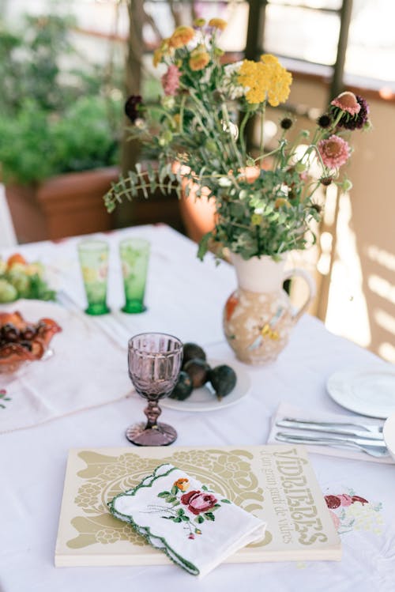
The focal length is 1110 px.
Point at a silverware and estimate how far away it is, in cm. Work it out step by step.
Location: (337, 442)
Edges: (275, 435), (387, 450)
Span in the image = sqrt((387 - 275)**2 + (450 - 435)**2) = 113 px
Actual span ~ 14.8 cm
Distance from the camera = focal length * actual span / span in the image = 1110 * 14.8 / 113 = 145.4 cm
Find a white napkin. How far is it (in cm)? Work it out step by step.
Location: (186, 519)
Edges: (119, 494), (257, 540)
Span in the image = sqrt((257 - 119)**2 + (540 - 494)**2) = 145 px
Actual span ~ 16.6 cm
Distance from the camera = focal length * actual span / span in the image = 1110 * 16.6 / 145 = 127.1 cm
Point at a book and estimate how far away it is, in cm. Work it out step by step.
Location: (216, 469)
Edges: (62, 504), (325, 502)
Span in the image = sqrt((325 - 62)**2 + (504 - 502)**2) = 263 px
Actual span ~ 31.4 cm
Distance from the camera = focal length * actual span / span in the image = 1110 * 31.4 / 263 = 132.5 cm
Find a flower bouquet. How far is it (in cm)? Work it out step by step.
Location: (223, 148)
Edges: (154, 63), (320, 215)
Span in the image = sqrt((320 - 154)**2 + (215 - 63)**2) = 225 px
Actual span ~ 31.7 cm
Distance from the camera = focal length * actual span / span in the image = 1110 * 31.7 / 225 = 156.4 cm
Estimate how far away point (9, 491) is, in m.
1.36
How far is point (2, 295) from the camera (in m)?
1.82
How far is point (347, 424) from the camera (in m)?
1.49
